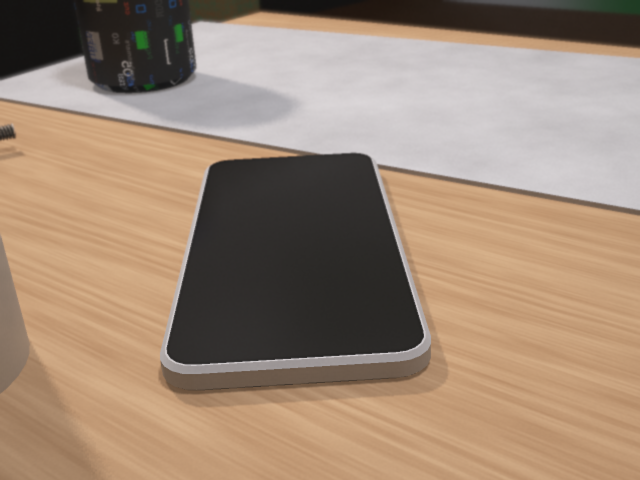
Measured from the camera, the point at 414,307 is 21.1 centimetres away.
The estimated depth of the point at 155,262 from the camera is 25.9 centimetres.
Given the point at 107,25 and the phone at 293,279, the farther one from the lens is the point at 107,25.
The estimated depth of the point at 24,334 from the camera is 21.0 centimetres.
